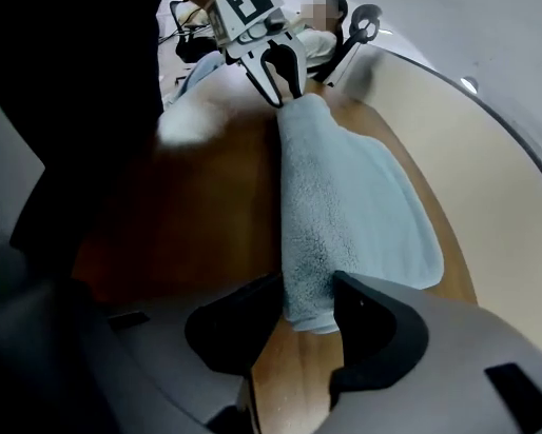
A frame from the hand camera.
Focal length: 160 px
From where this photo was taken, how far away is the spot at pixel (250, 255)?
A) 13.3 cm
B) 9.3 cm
A) 13.3 cm
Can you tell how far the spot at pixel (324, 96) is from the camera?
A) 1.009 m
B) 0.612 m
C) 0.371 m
C) 0.371 m
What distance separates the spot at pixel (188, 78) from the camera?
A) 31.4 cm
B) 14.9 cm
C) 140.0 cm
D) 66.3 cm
D) 66.3 cm
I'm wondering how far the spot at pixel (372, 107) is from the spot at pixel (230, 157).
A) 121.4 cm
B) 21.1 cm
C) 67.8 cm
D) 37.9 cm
C) 67.8 cm
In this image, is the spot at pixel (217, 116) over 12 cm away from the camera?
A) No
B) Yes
B) Yes
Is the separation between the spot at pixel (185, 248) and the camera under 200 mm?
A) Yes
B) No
A) Yes
